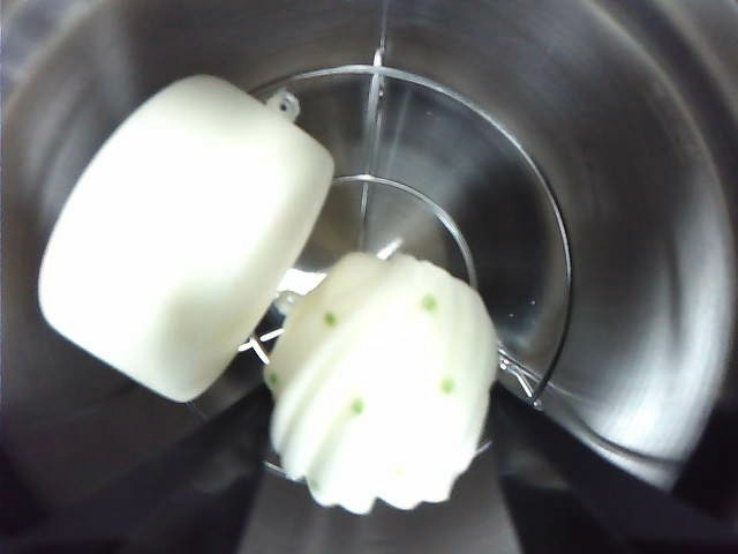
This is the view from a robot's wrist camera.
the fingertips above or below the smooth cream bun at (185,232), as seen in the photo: Below.
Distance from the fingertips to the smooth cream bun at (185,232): 6 cm.
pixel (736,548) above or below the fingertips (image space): Below.
